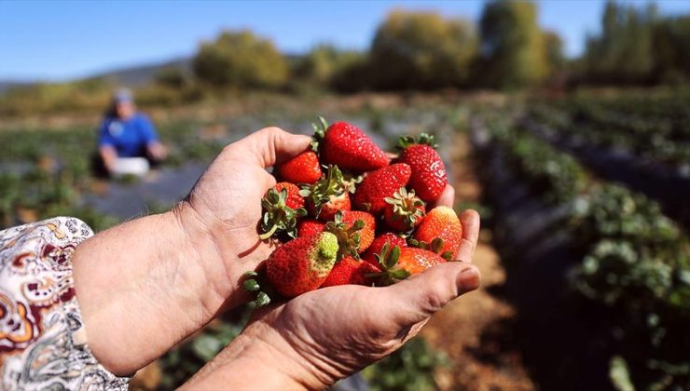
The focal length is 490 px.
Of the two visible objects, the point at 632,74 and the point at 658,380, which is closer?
the point at 658,380

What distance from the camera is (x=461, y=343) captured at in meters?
4.61

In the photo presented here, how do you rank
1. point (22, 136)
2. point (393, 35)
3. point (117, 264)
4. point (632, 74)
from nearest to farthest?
point (117, 264)
point (22, 136)
point (632, 74)
point (393, 35)

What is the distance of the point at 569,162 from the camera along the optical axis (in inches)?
325

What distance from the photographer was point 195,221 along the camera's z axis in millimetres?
2121

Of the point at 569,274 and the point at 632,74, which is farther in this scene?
the point at 632,74

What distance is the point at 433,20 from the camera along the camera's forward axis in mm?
58156

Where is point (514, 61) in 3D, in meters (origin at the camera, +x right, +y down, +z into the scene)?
(17.87, -14.13, 52.00)

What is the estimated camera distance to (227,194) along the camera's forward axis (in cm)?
210

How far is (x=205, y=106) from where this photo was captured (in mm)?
43781

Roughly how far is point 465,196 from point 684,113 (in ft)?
35.5

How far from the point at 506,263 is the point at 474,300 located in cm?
107

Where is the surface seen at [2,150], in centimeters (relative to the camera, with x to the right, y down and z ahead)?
(-1195, -158, 1717)

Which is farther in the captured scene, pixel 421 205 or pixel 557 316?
pixel 557 316

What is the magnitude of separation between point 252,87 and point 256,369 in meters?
57.8

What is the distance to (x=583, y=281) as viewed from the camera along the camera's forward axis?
4086 millimetres

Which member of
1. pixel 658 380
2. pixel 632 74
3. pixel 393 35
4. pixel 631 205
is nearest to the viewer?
pixel 658 380

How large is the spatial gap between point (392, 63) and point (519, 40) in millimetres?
13860

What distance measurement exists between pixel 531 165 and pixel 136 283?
24.6 feet

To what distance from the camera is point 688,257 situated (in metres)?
4.36

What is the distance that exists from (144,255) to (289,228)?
0.61 m

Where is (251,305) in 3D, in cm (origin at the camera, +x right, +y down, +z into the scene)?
(-79, 93, 413)

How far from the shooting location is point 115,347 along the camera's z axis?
1.79 metres
